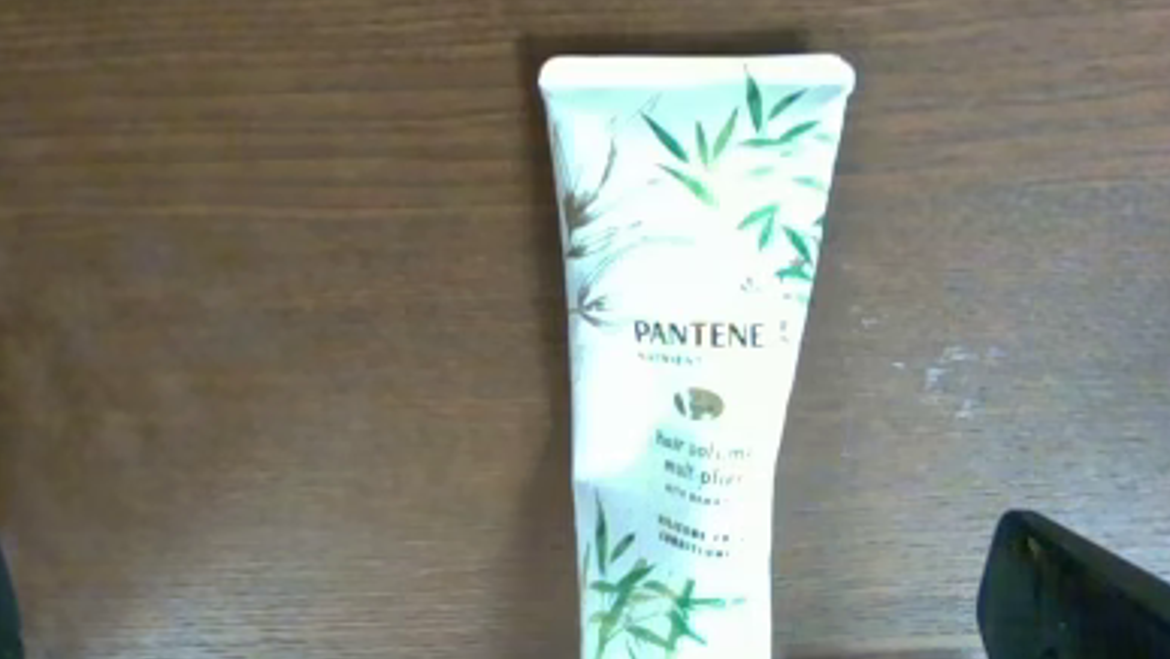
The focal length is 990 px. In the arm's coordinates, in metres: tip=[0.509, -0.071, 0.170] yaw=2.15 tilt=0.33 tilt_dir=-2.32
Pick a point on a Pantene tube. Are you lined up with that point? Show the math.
Pantene tube: at (693, 137)
Spot straight below the gripper: (553, 261)
Gap right in the picture ≈ 0.034 m
Gap up in the picture ≈ 0.035 m
Picture right, in the arm's axes = (cos(yaw), sin(yaw)) = (cos(2.15), sin(2.15)) = (-0.547, 0.837)
Picture up, in the arm's axes = (-sin(yaw), cos(yaw)) = (-0.837, -0.547)
Move = gap right × picture right + gap up × picture up = 0.034 × (-0.547, 0.837) + 0.035 × (-0.837, -0.547) = (-0.048, 0.009) m
Target = tip + move = (0.509, -0.071) + (-0.048, 0.009) = (0.461, -0.062) m
Length of the move = √((-0.048)² + 0.009²) = 0.049 m
Lined up (within 0.02 m)? 0.049 ≥ 0.02, so no
